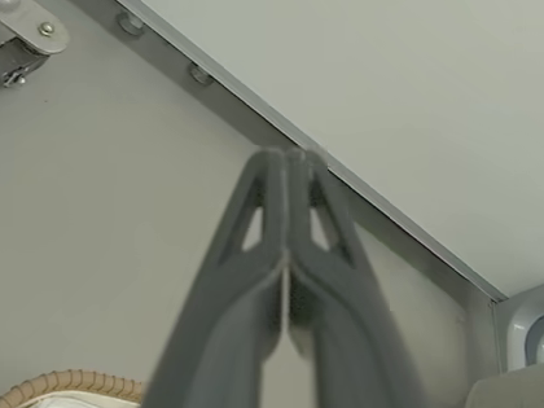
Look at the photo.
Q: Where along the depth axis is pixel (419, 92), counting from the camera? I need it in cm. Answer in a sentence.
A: Pixel (419, 92) lies at roughly 71.3 centimeters from the camera.
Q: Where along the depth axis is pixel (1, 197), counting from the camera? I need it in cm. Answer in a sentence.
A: Pixel (1, 197) lies at roughly 56.9 centimeters from the camera.
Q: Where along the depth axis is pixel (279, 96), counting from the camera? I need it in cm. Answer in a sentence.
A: Pixel (279, 96) lies at roughly 74.9 centimeters from the camera.
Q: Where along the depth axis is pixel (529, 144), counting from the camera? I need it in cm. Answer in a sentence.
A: Pixel (529, 144) lies at roughly 74.2 centimeters from the camera.
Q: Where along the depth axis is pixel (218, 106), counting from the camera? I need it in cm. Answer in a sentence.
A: Pixel (218, 106) lies at roughly 82.6 centimeters from the camera.
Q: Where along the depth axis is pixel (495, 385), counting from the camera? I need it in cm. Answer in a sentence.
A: Pixel (495, 385) lies at roughly 70.3 centimeters from the camera.
